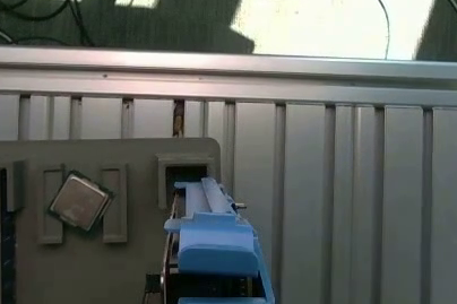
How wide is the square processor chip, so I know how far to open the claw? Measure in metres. About 0.034 metres
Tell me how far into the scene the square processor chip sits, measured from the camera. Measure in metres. About 0.324 metres
